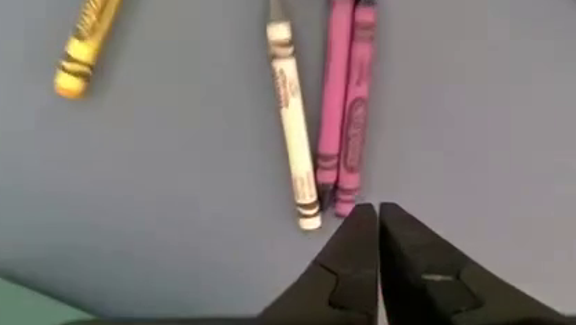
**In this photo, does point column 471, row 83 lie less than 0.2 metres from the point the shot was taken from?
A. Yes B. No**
A.

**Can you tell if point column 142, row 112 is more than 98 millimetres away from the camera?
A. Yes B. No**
A.

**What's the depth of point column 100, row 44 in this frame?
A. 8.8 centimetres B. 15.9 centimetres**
B.

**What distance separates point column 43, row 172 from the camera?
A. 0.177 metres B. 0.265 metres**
A.

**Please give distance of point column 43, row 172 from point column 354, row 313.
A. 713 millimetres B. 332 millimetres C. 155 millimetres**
C.

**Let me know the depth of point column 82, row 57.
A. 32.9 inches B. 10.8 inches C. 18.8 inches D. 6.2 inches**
D.

